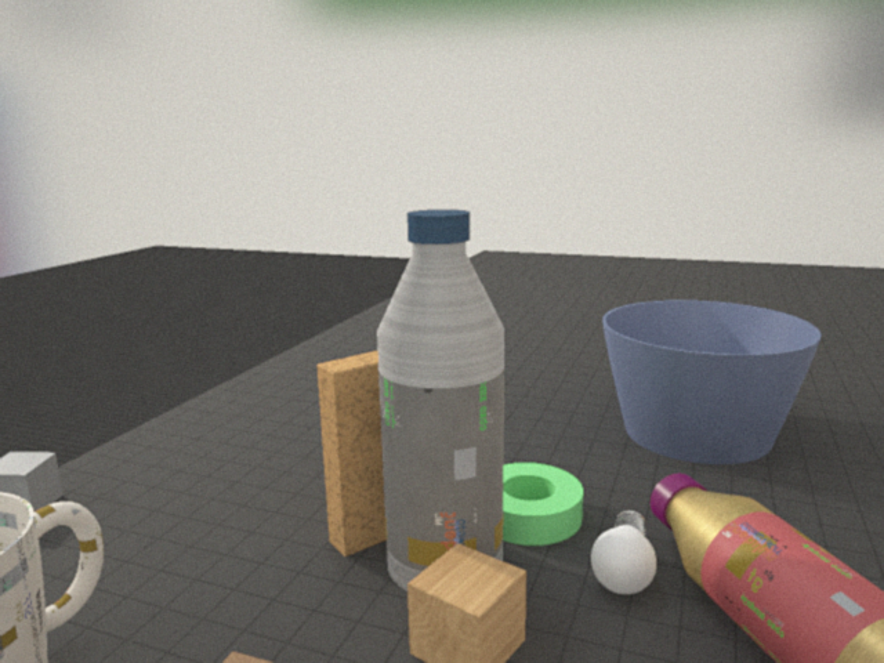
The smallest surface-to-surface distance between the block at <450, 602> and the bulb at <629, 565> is 0.050m.
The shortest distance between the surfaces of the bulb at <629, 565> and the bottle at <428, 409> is 0.046m.
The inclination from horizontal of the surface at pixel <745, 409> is 76°.
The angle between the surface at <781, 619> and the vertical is 20°.
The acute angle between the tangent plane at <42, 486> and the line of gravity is 0°.
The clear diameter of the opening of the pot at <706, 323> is 0.146m.
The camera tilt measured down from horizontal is 16°.
